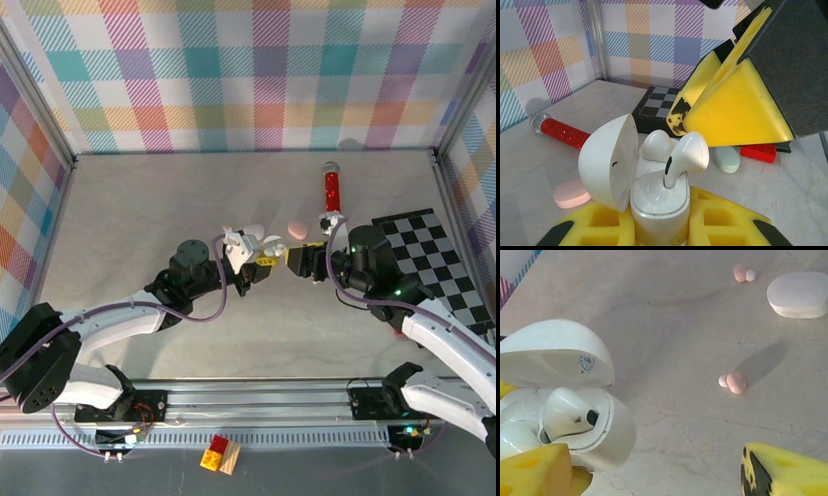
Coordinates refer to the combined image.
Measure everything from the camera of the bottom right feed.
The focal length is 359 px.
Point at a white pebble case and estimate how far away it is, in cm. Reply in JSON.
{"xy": [800, 293], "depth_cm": 32.6}
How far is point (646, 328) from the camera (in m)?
0.450
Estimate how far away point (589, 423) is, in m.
0.099
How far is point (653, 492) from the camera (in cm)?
33.1
